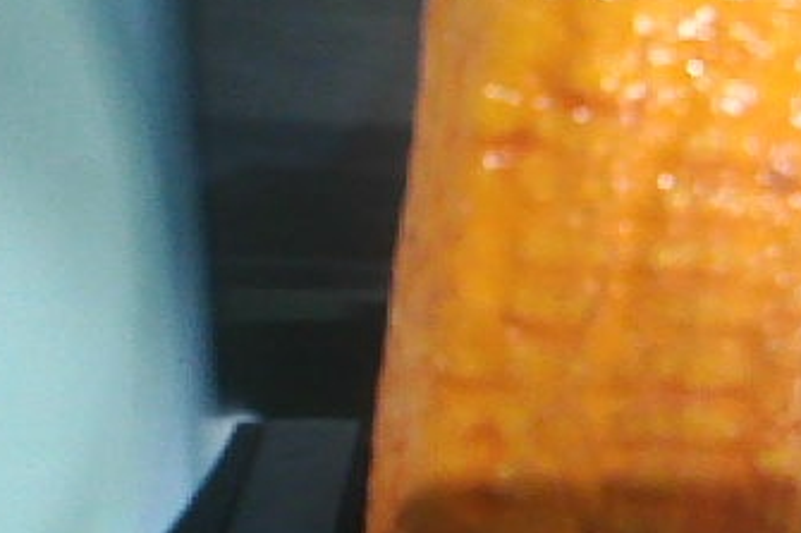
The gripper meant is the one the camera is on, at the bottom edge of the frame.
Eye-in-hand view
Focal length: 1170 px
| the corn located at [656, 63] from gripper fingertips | 6.0 cm |
